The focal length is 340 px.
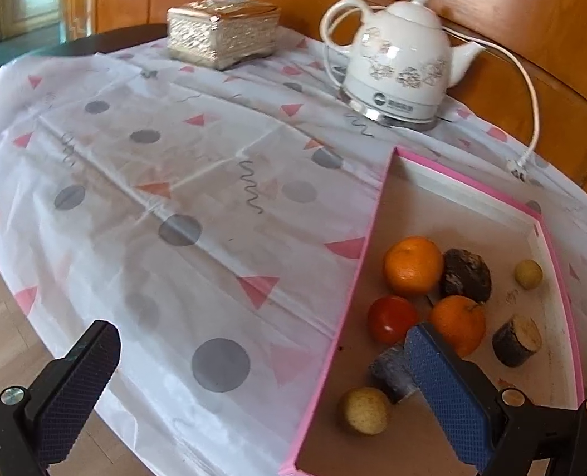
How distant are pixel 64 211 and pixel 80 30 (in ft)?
7.378

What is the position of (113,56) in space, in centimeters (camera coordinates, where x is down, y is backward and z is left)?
(-31.6, -47.4, 30.7)

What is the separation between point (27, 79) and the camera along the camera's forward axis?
0.329 metres

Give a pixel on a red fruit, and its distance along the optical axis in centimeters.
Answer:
(393,319), 18.3 centimeters

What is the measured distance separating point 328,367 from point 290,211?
5.79 inches

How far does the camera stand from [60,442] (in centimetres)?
5.8

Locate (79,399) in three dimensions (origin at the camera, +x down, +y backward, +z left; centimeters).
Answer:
(4.5, -7.2, 5.6)

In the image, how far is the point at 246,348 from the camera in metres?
0.178

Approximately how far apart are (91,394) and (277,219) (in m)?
0.196

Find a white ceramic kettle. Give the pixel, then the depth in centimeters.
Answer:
[399, 69], 38.2 centimeters

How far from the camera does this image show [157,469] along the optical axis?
5.72 inches

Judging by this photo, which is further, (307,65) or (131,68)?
(307,65)

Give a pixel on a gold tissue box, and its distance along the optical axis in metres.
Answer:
(223,33), 0.432 metres

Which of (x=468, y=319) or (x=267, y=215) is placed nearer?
(x=468, y=319)

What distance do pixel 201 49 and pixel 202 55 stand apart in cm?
1.1

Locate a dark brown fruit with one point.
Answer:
[465, 274]

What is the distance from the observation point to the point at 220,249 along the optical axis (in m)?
0.223

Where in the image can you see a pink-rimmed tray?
(373, 247)

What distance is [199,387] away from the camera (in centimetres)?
16.0

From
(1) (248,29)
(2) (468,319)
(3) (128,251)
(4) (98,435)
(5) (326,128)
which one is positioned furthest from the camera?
(4) (98,435)

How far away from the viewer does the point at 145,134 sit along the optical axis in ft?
1.018

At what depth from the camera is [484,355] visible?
0.200 m
